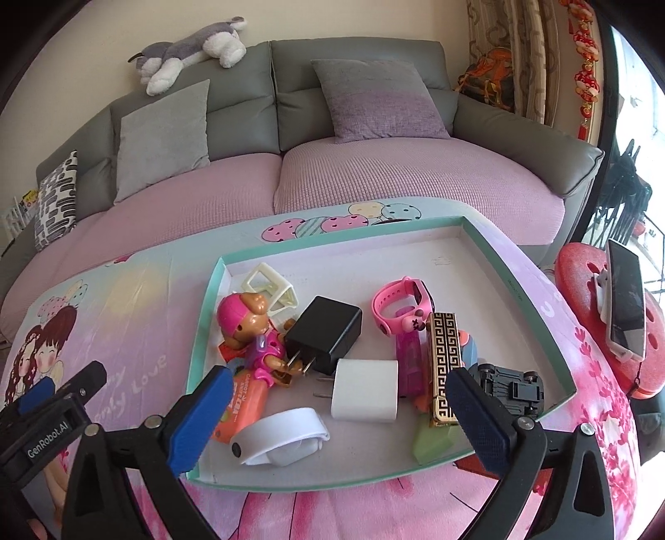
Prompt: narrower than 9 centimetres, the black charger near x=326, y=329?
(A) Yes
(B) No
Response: (A) Yes

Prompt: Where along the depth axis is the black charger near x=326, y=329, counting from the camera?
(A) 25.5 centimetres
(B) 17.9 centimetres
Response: (B) 17.9 centimetres

